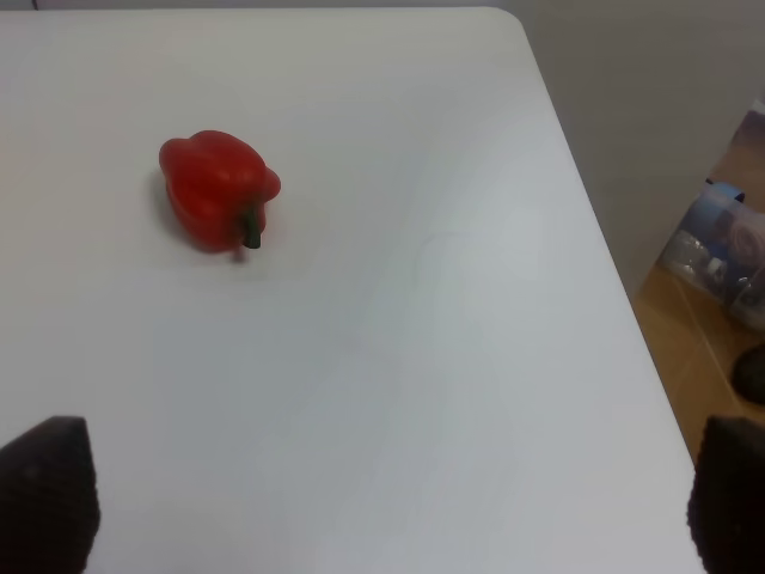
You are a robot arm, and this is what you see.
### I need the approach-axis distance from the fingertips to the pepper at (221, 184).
292 mm

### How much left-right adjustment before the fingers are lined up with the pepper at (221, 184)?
91 mm to the left

